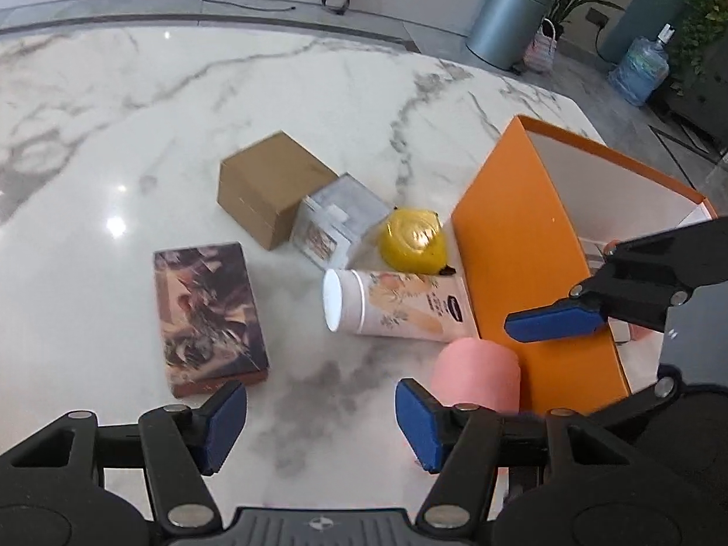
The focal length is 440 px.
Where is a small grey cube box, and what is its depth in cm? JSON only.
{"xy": [338, 223], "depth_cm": 27.2}
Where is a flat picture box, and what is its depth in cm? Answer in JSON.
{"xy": [207, 314], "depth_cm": 24.3}
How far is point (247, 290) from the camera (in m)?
0.258
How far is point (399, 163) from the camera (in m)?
0.390
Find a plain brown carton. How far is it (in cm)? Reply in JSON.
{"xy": [275, 187], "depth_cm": 27.7}
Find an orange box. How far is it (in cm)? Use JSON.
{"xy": [510, 258], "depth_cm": 27.6}
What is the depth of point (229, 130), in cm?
36.4
